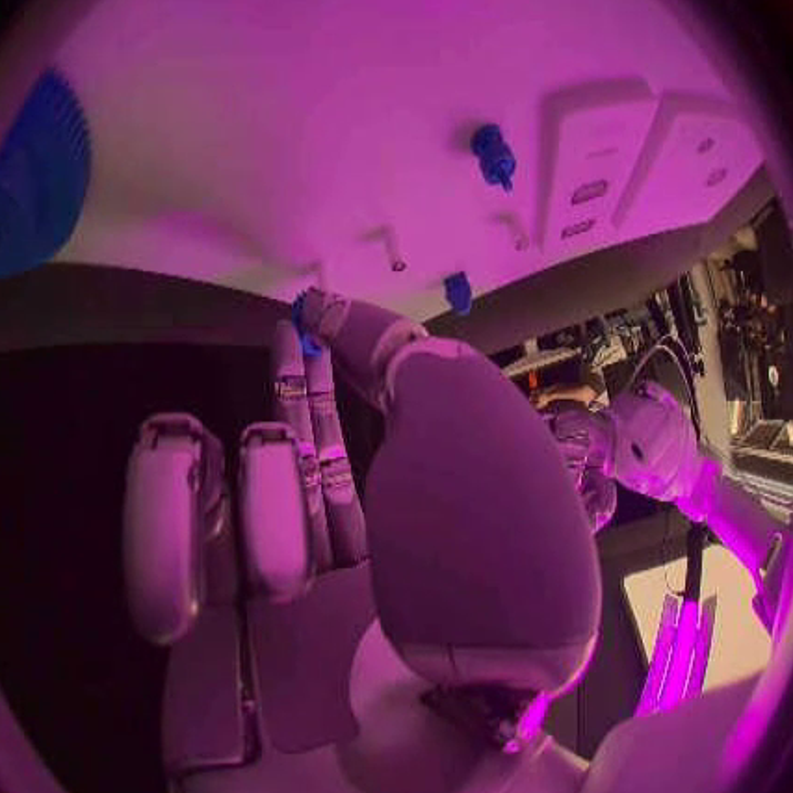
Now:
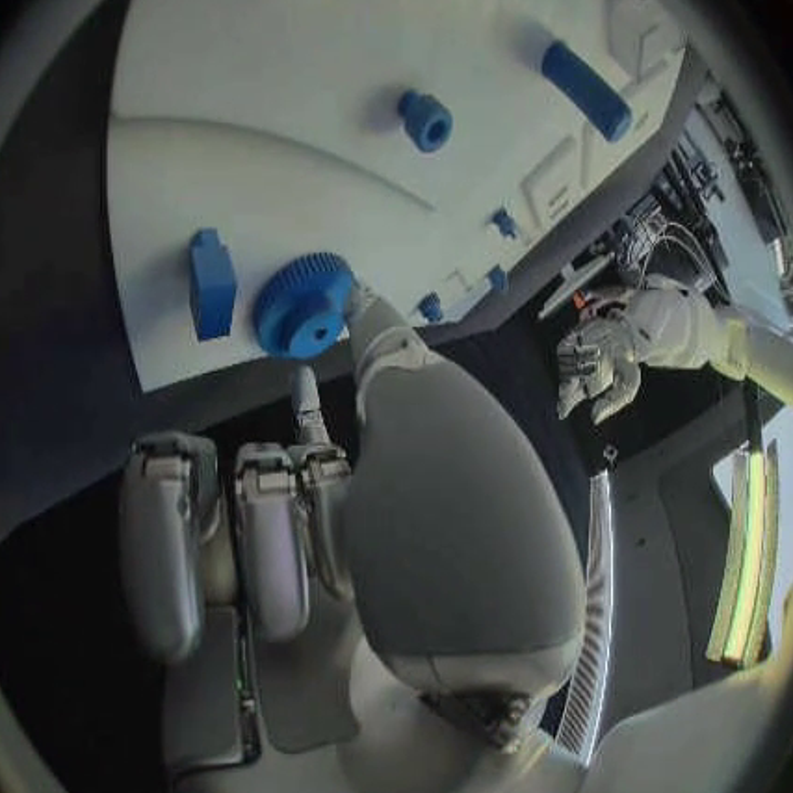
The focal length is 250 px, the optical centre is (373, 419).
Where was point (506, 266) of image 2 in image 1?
[474, 282]
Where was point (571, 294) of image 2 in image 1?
[526, 372]
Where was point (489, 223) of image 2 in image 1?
[464, 152]
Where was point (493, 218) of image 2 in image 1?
[474, 140]
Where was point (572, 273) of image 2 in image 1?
[535, 352]
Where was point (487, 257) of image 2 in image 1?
[449, 241]
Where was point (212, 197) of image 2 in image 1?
out of view
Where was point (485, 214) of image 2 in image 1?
[459, 114]
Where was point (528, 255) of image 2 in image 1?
[507, 288]
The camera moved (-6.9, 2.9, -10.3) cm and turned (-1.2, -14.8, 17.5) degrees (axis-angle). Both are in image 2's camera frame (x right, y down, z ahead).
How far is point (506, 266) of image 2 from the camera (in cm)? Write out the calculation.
Same point in image 1: (474, 282)
Lens distortion: too large to triangulate
Estimated depth ~ 27.9 cm
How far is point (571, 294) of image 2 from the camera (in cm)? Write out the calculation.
Same point in image 1: (526, 372)
Lens distortion: too large to triangulate
Estimated depth ~ 116.9 cm
